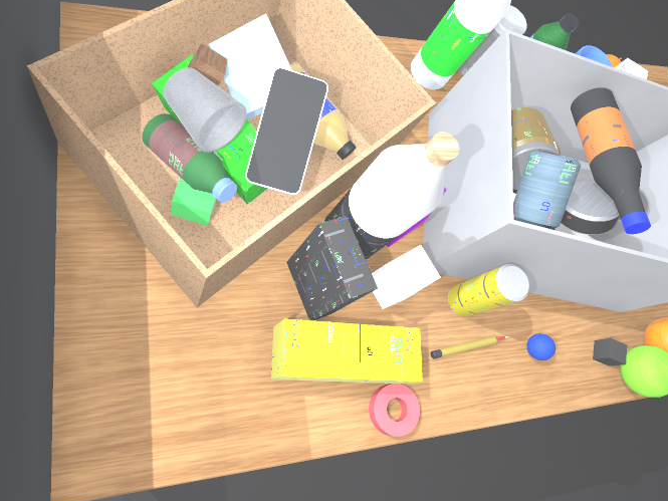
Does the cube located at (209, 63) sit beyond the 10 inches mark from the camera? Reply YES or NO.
YES
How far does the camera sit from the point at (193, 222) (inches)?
27.1 inches
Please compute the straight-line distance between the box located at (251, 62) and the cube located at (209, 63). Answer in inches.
2.4 inches
